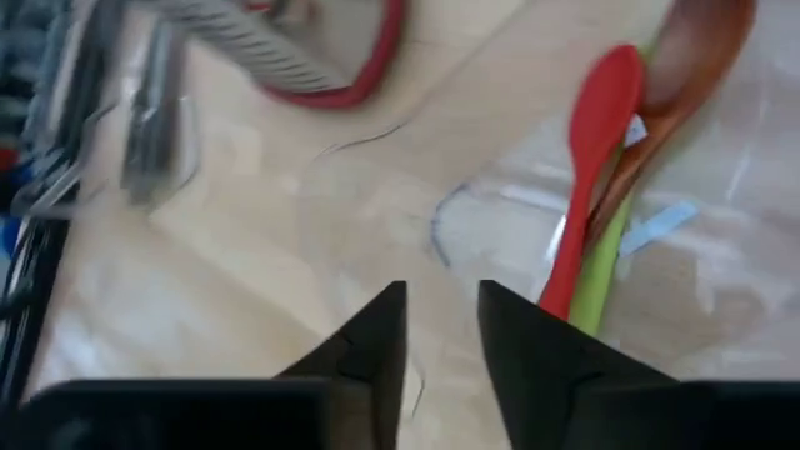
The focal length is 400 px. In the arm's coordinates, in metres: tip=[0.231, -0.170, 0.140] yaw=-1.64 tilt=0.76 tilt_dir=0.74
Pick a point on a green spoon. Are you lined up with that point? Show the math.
Green spoon: at (598, 281)
Going straight down, the gripper lands at: (552, 289)
Error right in the picture ≈ 0.018 m
Error up in the picture ≈ 0.004 m
Picture right, in the arm's axes = (cos(yaw), sin(yaw)) = (cos(-1.64), sin(-1.64)) = (-0.069, -0.998)
Picture up, in the arm's axes = (-sin(yaw), cos(yaw)) = (0.998, -0.069)
Move = error right × picture right + error up × picture up = 0.018 × (-0.069, -0.998) + 0.004 × (0.998, -0.069) = (0.003, -0.018) m
Target = tip + move = (0.231, -0.170) + (0.003, -0.018) = (0.234, -0.188) m
Distance to move = √(0.003² + (-0.018)²) = 0.018 m
Lined up (within 0.02 m)? 0.018 < 0.02, so yes
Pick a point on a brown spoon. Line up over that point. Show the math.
Brown spoon: at (683, 75)
Going straight down, the gripper lands at: (552, 289)
Error right in the picture ≈ 0.062 m
Error up in the picture ≈ 0.099 m
Picture right, in the arm's axes = (cos(yaw), sin(yaw)) = (cos(-1.64), sin(-1.64)) = (-0.069, -0.998)
Picture up, in the arm's axes = (-sin(yaw), cos(yaw)) = (0.998, -0.069)
Move = error right × picture right + error up × picture up = 0.062 × (-0.069, -0.998) + 0.099 × (0.998, -0.069) = (0.095, -0.069) m
Target = tip + move = (0.231, -0.170) + (0.095, -0.069) = (0.326, -0.239) m
Distance to move = √(0.095² + (-0.069)²) = 0.117 m
Lined up to begin with (within 0.02 m)? 0.117 ≥ 0.02, so no
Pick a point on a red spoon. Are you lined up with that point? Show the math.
Red spoon: at (598, 163)
Going straight down, the gripper lands at: (552, 289)
Error right in the picture ≈ 0.025 m
Error up in the picture ≈ 0.063 m
Picture right, in the arm's axes = (cos(yaw), sin(yaw)) = (cos(-1.64), sin(-1.64)) = (-0.069, -0.998)
Picture up, in the arm's axes = (-sin(yaw), cos(yaw)) = (0.998, -0.069)
Move = error right × picture right + error up × picture up = 0.025 × (-0.069, -0.998) + 0.063 × (0.998, -0.069) = (0.061, -0.029) m
Target = tip + move = (0.231, -0.170) + (0.061, -0.029) = (0.292, -0.199) m
Distance to move = √(0.061² + (-0.029)²) = 0.068 m
Lined up (within 0.02 m)? 0.068 ≥ 0.02, so no
